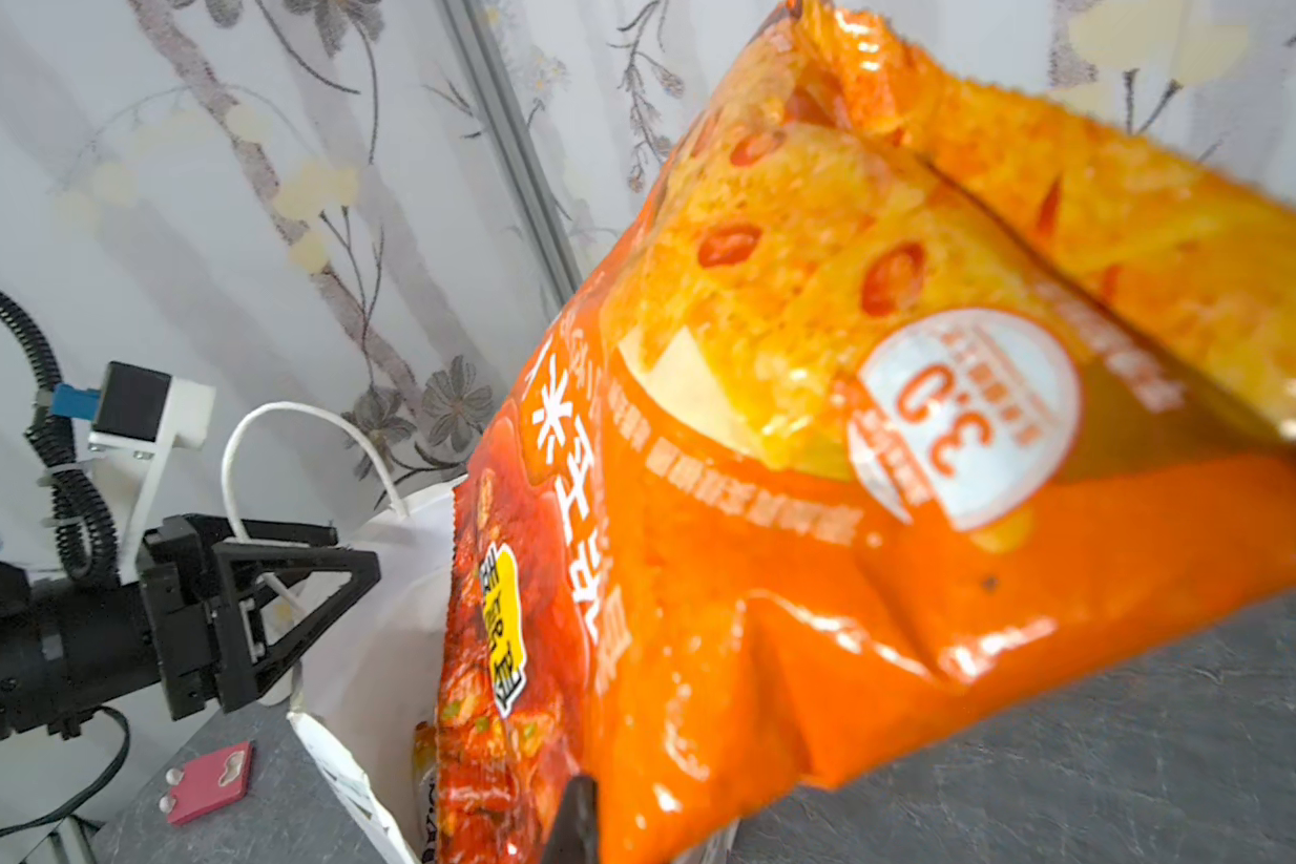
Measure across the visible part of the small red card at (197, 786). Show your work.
Physical size ≈ 9.0 cm
Opposite edges: (159, 803), (251, 765)
Apparent size = √((251 - 159)² + (803 - 765)²) = 100 px
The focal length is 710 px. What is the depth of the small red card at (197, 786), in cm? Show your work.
Depth = focal length × physical size / apparent size = 710 × 9.0 / 100 = 63.9 cm
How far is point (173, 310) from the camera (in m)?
0.630
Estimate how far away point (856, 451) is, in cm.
7.2
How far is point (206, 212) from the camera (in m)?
0.630
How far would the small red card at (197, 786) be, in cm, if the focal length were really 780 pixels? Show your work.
Depth = focal length × physical size / apparent size = 780 × 9.0 / 100 = 70.2 cm
